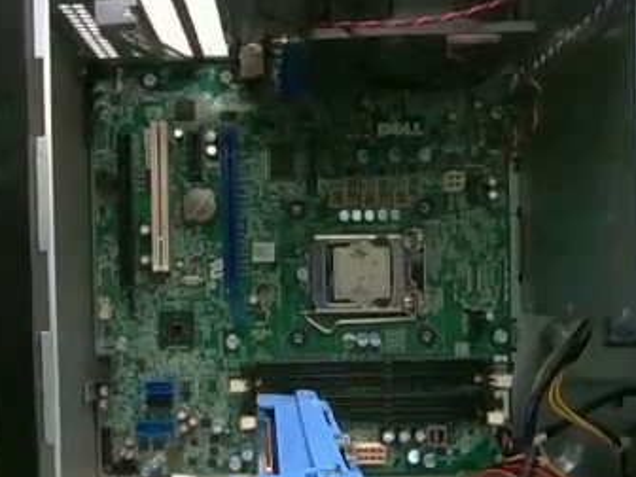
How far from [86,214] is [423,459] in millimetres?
242

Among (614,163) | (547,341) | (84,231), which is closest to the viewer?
(614,163)

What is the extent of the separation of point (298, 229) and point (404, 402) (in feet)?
0.39

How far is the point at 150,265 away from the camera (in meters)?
0.43

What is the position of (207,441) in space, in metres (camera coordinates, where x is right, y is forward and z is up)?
(-0.066, 0.433, -0.120)

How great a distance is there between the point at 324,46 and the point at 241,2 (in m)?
0.04

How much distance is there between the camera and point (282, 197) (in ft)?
1.46

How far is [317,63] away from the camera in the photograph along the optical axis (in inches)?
13.67

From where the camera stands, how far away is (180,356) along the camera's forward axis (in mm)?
435

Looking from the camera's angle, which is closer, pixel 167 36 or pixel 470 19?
pixel 470 19

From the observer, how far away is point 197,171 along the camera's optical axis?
43.7 cm

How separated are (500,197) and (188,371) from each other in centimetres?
21.0

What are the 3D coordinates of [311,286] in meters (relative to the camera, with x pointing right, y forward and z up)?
(-0.005, 0.438, -0.029)

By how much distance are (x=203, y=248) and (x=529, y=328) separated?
0.658ft

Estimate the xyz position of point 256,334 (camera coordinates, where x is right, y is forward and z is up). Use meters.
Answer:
(-0.037, 0.437, -0.057)

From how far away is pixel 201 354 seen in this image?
17.13 inches

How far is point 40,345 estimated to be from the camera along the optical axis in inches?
11.16

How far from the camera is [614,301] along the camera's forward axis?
0.33 meters

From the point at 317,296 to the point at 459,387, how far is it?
98 mm

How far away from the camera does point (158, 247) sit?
42.4 centimetres

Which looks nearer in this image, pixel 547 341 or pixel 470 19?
pixel 470 19

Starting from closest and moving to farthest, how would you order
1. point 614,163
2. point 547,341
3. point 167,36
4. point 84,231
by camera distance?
point 614,163
point 167,36
point 84,231
point 547,341

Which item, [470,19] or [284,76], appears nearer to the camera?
[470,19]
